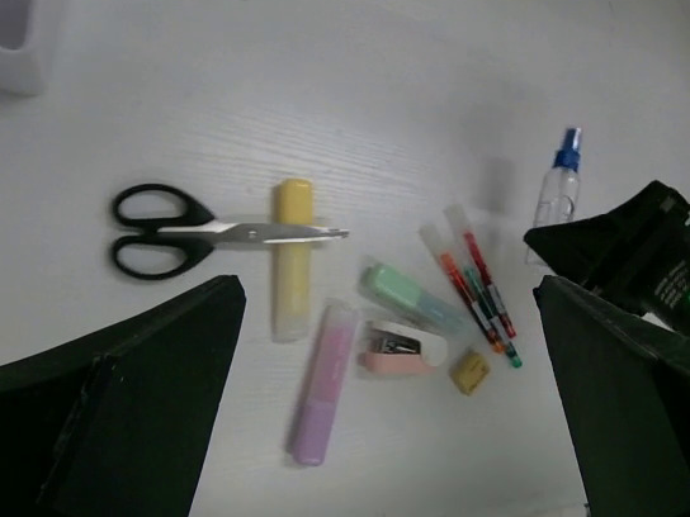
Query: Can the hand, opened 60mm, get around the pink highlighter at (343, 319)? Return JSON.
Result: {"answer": true}
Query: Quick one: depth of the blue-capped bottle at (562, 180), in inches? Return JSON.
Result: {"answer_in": 18.3}
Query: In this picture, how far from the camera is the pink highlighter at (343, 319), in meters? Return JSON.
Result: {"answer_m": 0.387}
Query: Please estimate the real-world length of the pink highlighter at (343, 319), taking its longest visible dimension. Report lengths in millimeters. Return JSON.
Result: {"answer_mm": 118}
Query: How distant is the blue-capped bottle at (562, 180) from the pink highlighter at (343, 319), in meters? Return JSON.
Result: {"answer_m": 0.240}
